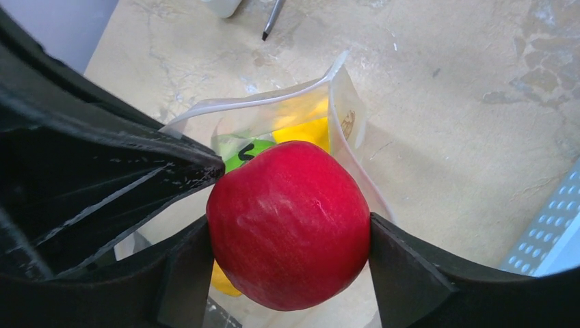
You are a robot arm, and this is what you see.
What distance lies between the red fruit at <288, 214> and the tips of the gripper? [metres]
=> 0.04
